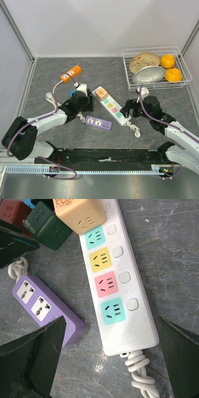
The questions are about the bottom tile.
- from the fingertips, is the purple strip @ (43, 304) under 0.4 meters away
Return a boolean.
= True
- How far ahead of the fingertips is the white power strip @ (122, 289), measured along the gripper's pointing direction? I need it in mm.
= 82
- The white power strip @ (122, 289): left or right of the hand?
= right
